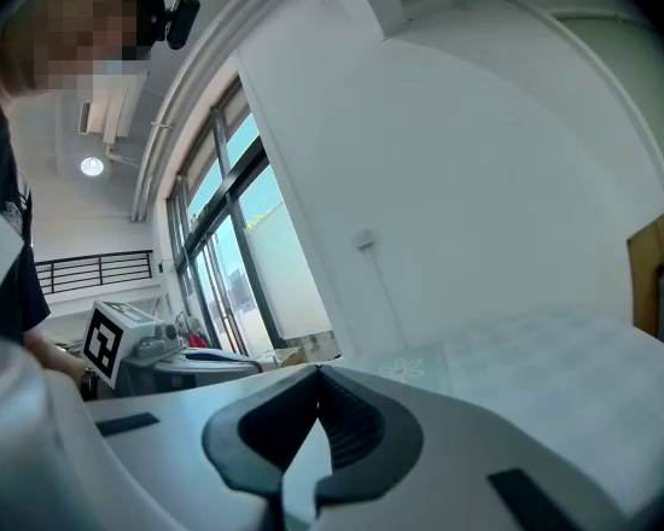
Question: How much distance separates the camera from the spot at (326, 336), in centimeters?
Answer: Approx. 149.4cm.

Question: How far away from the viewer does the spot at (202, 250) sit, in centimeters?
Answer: Approx. 239.6cm.

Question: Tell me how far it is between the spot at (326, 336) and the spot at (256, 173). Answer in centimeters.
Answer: Approx. 176.4cm.

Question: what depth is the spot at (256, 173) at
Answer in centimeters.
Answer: Approx. 173.1cm.

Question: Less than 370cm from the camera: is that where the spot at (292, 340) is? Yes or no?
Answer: Yes.

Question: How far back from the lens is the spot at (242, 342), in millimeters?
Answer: Approx. 2066mm.

